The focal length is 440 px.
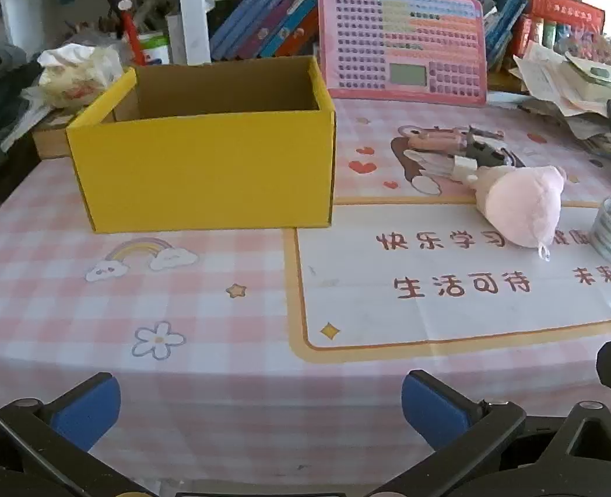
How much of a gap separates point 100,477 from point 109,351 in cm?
25.9

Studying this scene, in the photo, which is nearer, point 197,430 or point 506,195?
point 197,430

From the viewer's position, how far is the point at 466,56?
0.720 metres

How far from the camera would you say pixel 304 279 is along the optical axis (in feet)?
1.191

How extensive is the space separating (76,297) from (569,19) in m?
1.049

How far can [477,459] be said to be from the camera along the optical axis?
7.1 cm

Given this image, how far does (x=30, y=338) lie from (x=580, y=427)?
14.17 inches

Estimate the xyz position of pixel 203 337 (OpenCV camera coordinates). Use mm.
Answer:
(-74, 65, 309)

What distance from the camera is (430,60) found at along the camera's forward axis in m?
0.719

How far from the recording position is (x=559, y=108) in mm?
599

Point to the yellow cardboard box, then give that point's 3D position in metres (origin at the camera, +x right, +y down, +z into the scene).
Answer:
(203,159), at (-0.087, -0.078, 0.366)

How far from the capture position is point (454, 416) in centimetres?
10.3

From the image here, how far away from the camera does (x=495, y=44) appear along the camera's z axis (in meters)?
0.772

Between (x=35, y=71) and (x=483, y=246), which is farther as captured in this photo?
(x=35, y=71)

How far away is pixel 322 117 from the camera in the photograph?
35.0 centimetres

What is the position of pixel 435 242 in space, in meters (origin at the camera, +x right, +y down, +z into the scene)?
(0.125, -0.006, 0.408)

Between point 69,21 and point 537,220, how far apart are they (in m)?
1.083

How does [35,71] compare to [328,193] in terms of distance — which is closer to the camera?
[328,193]
